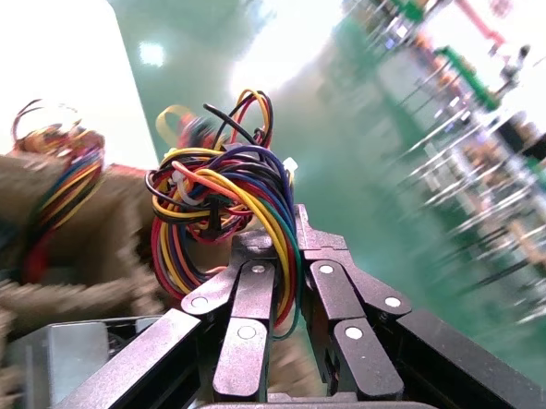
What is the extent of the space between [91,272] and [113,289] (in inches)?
2.47

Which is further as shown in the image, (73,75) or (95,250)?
(73,75)

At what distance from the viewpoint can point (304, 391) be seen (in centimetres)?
28.9

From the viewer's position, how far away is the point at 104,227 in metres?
0.311

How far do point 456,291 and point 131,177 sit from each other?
336.3cm

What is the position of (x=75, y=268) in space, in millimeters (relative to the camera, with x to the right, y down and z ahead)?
(-169, 54, 335)

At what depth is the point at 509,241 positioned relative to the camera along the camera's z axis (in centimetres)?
390.0

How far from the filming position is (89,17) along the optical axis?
763mm

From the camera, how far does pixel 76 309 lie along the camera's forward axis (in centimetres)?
24.7

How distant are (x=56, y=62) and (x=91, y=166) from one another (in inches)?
18.96

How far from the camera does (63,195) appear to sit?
26.5 centimetres

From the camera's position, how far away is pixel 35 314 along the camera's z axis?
233mm

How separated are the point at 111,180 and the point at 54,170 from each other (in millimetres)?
40

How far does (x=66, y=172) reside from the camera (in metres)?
0.263

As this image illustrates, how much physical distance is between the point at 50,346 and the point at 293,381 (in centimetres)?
16.7

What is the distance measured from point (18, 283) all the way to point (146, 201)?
11.1 cm

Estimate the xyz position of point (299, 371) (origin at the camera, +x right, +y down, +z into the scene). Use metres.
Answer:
(0.020, 0.124, 0.296)

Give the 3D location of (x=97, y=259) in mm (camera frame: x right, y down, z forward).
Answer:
(-138, 44, 310)

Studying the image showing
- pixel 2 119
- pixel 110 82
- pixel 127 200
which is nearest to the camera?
pixel 127 200

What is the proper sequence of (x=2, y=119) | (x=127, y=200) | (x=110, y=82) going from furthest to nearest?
(x=110, y=82)
(x=2, y=119)
(x=127, y=200)

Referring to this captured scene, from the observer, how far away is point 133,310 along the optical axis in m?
0.270

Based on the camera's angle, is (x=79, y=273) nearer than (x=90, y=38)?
Yes

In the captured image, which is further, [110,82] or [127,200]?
[110,82]
